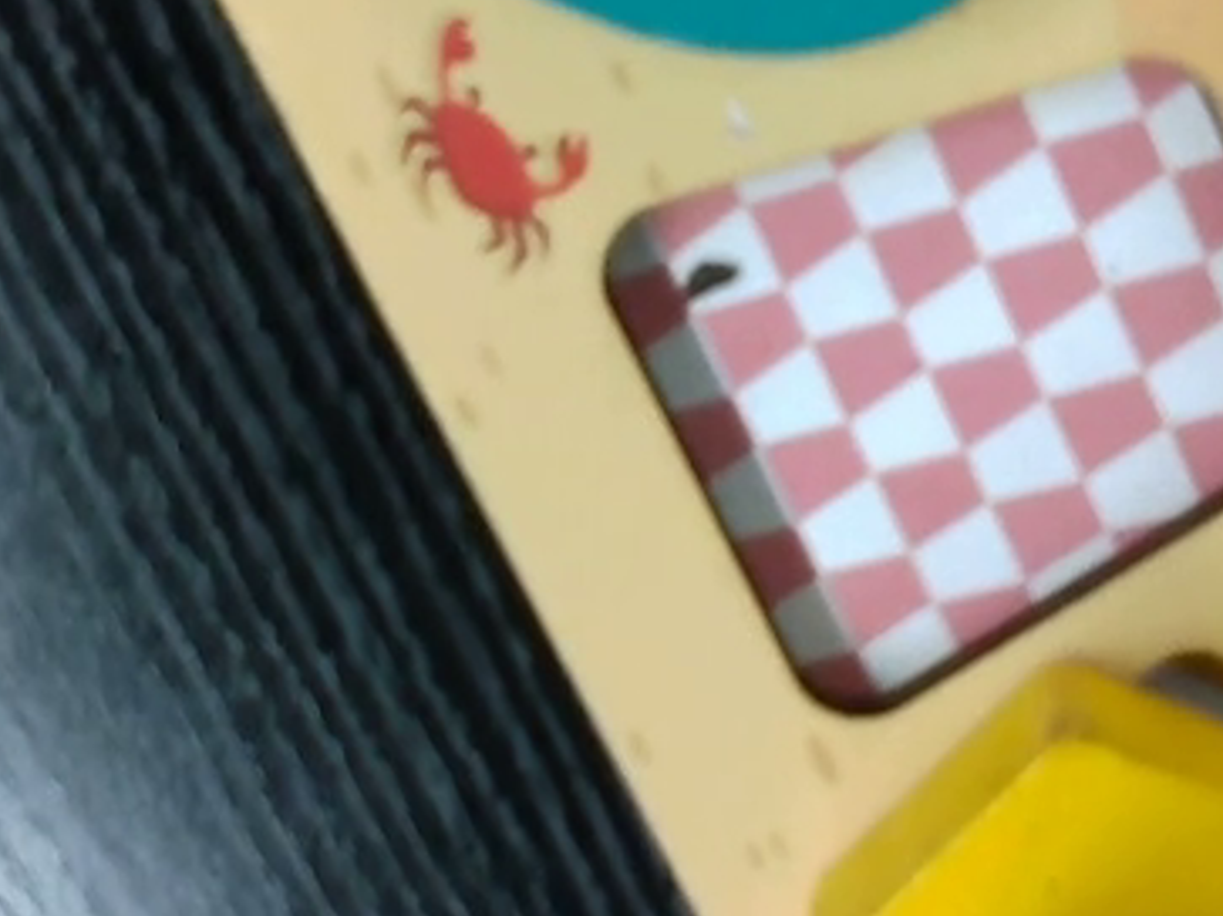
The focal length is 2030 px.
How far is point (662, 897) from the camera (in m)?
0.14
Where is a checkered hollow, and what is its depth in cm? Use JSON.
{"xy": [992, 358], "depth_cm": 11.7}
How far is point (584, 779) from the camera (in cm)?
13.6
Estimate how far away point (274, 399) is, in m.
0.13
